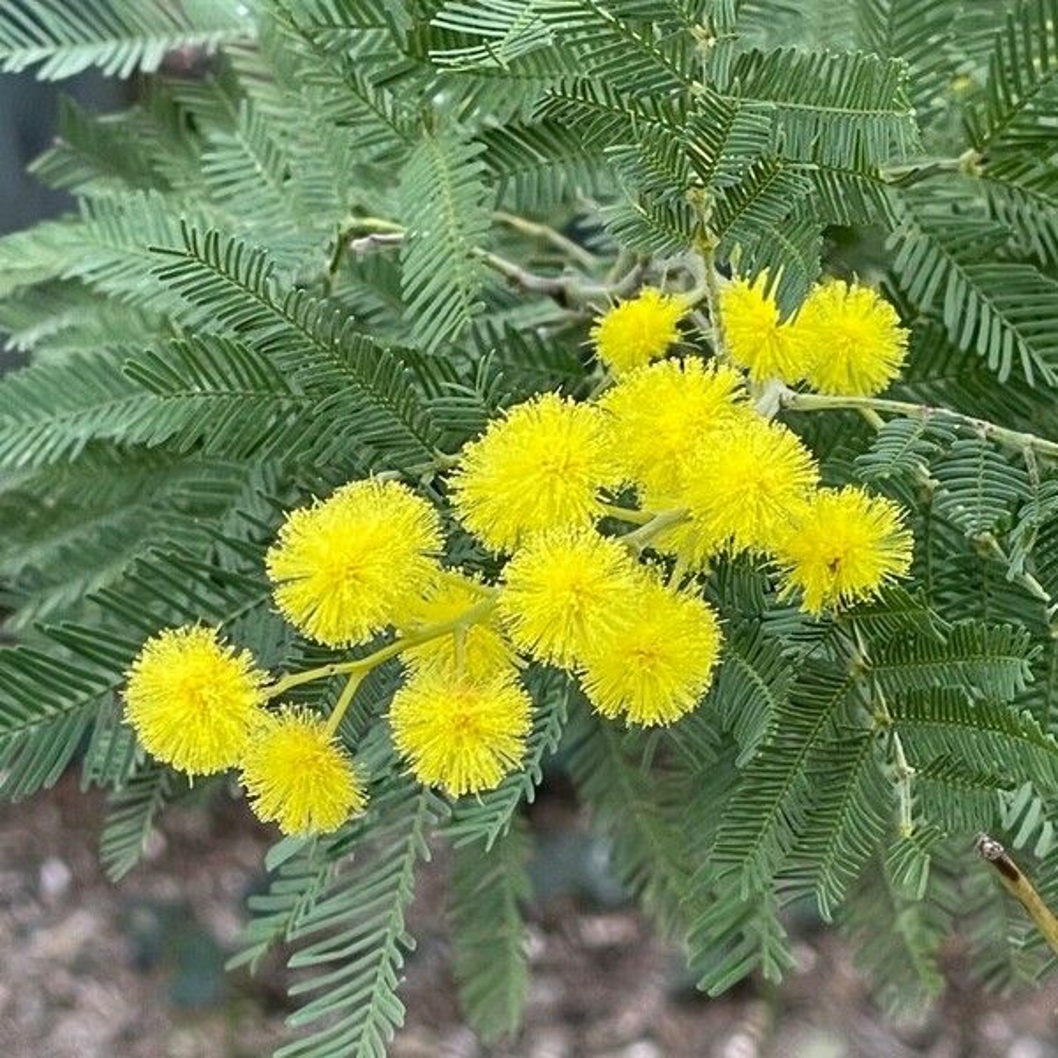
How far does the camera sit from the green stem @ (385, 651) in cm? Format: JSON
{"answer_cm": 10.3}
Taking depth into account, what's the distance between the green stem @ (385, 651) and the flower cluster @ (549, 561) in cm? Format: JSON
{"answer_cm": 1.2}
Need depth of the flower cluster @ (549, 561) from the camera. (Unit: cm) Format: JSON
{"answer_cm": 9.6}
Not the pixel distance, the real one: how far is the surface at (850, 773) from the fluffy yellow flower ball @ (353, 561) in cm? Format: JSON
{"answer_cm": 3.2}
Tell me the distance from the camera to the fluffy yellow flower ball @ (353, 561). (Unit: cm) Format: JSON
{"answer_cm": 9.8}
